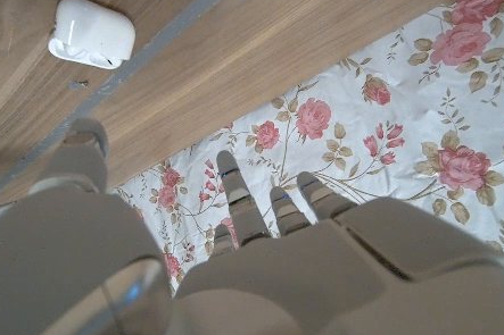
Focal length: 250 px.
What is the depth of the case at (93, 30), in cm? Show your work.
Actual span ≈ 4.7 cm
Edge pixels: (86, 63), (99, 5)
Span in the image = √((99 − 86)² + (63 − 5)²) = 59 px
Depth = focal length × actual span ÷ span in the image = 250 × 4.7 ÷ 59 = 19.9 cm
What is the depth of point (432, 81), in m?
0.361
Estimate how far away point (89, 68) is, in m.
0.260
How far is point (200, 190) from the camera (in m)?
0.575
